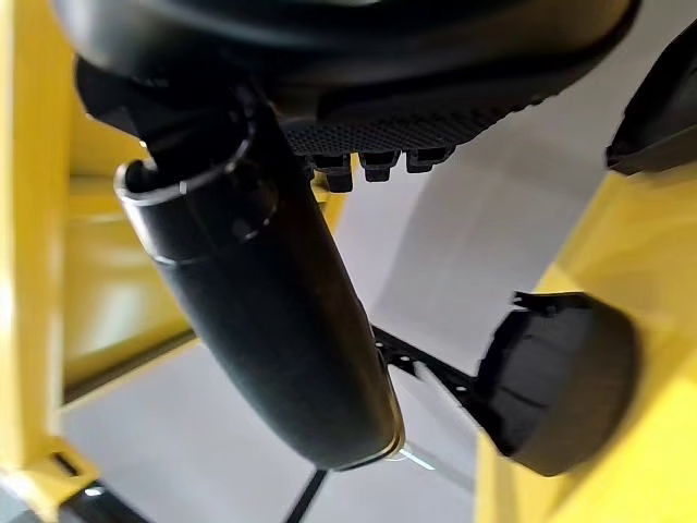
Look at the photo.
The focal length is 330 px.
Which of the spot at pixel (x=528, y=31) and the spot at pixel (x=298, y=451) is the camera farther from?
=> the spot at pixel (x=298, y=451)
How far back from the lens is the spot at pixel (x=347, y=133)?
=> 2.7 inches
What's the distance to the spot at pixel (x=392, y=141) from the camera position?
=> 2.8 inches
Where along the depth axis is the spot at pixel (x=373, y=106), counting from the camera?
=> 2.3 inches
